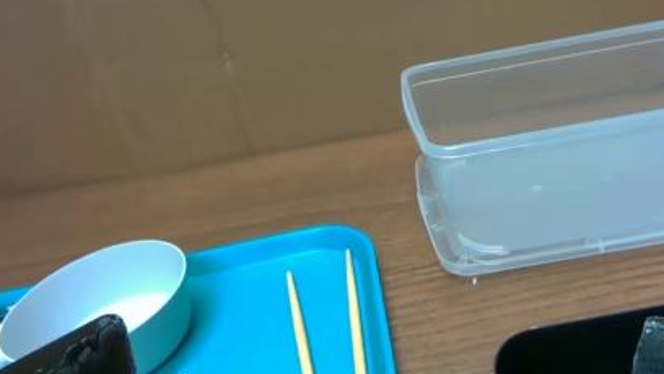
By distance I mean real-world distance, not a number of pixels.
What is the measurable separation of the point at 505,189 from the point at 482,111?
0.16 m

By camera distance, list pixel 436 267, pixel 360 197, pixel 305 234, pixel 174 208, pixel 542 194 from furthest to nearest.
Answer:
pixel 174 208 > pixel 360 197 > pixel 305 234 > pixel 436 267 > pixel 542 194

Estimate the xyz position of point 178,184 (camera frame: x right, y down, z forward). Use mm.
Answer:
(-177, -4, 634)

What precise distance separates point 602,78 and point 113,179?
0.58 metres

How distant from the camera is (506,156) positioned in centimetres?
33.2

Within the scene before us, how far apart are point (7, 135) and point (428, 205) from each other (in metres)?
0.51

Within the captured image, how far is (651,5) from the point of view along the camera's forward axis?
0.54m

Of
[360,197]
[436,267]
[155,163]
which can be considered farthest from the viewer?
[155,163]

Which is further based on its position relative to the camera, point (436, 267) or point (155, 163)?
point (155, 163)

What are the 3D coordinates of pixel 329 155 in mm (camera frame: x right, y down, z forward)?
(-1, -37, 613)

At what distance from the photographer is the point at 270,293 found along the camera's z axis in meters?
0.41

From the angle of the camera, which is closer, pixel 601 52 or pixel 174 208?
pixel 601 52

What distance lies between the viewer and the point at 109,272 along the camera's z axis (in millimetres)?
426

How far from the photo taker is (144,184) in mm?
655

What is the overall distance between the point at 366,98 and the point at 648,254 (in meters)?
0.35

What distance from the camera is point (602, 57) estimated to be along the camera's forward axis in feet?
1.52

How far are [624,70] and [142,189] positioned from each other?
1.762 feet

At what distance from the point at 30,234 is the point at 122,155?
0.431 ft

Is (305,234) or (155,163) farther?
(155,163)

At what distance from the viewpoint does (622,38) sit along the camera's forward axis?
454 millimetres

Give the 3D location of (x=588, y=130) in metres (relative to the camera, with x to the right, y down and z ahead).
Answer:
(0.161, -0.035, 0.316)

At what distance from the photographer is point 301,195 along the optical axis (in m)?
0.54

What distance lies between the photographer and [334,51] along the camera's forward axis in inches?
23.07
